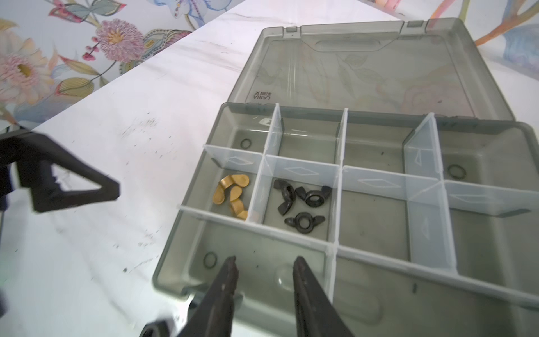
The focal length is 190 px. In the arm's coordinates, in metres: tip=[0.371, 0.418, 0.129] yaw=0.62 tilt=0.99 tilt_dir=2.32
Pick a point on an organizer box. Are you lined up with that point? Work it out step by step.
Organizer box: pixel (172, 256)
Spot straight below the gripper: (280, 268)
Error right in the image: about -0.101 m
Error up in the image: about 0.010 m
Image right, in the arm's axes = (cos(yaw), sin(yaw)) = (cos(0.62), sin(0.62)) = (0.814, 0.581)
Image up, in the arm's axes = (-sin(yaw), cos(yaw)) = (-0.581, 0.814)
Move = error right * image right + error up * image up = -0.101 * (0.814, 0.581) + 0.010 * (-0.581, 0.814) = (-0.088, -0.051) m
New position = tip + move = (0.371, 0.418) + (-0.088, -0.051) = (0.283, 0.367) m
Distance to move = sqrt((-0.088)^2 + (-0.051)^2) = 0.102 m
Lined up (within 0.02 m)? 0.102 >= 0.02, so no
